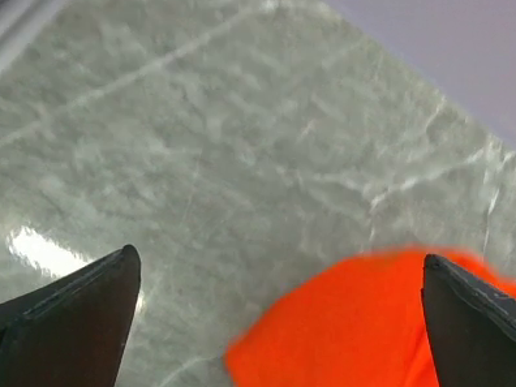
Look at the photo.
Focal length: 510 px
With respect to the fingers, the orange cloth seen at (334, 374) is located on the right.
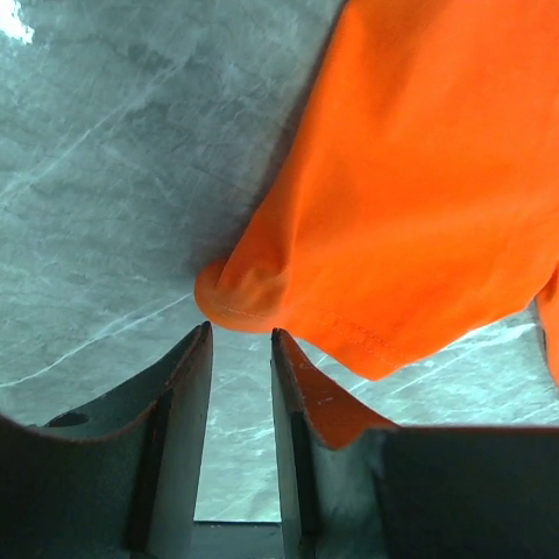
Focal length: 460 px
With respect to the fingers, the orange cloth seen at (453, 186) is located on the right.
